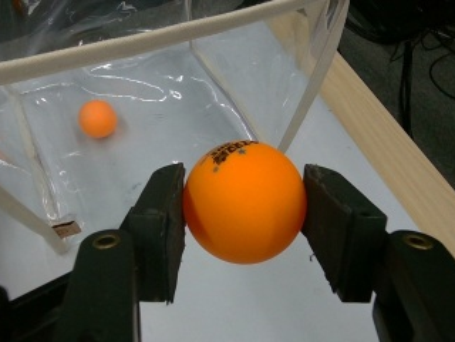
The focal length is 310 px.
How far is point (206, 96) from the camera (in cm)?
39.1
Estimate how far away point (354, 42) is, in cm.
139.9
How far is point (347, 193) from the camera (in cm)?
7.9
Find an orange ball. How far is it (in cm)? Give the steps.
Pixel: (98, 120)
Edges: (98, 100), (98, 137)
Apparent size = 137 - 100 = 37 px
Real size ≈ 3.9 cm
Distance = focal length * real size / apparent size = 310 * 3.9 / 37 = 32.7 cm
